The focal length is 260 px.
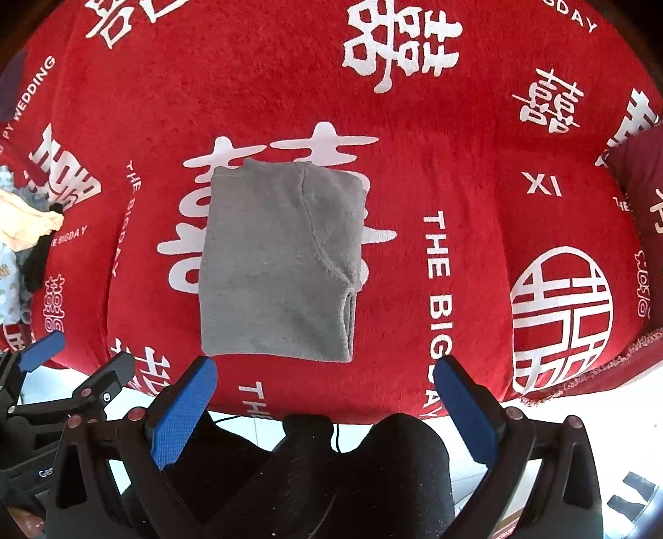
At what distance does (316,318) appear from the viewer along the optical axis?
0.290m

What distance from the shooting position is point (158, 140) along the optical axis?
392 mm

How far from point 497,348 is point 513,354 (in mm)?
44

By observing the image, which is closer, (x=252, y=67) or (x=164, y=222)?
(x=252, y=67)

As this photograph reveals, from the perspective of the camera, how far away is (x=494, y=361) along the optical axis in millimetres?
322

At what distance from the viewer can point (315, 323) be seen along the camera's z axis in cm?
29.0

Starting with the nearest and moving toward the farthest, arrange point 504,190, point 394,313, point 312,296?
point 312,296 → point 394,313 → point 504,190

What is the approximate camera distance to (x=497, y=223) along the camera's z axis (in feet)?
1.259

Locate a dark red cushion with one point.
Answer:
[642,199]

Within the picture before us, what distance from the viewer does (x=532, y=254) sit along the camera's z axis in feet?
1.153

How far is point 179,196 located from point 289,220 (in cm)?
27.2

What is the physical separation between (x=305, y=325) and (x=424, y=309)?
0.533 feet

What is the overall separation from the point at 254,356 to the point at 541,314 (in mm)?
472

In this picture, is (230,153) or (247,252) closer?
(247,252)

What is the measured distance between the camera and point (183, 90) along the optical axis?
31.0cm

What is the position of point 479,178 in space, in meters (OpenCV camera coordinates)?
(0.269, -0.168, 0.397)

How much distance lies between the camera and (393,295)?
34.0 cm

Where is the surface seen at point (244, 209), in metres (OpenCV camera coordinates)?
(-0.119, -0.084, 0.337)
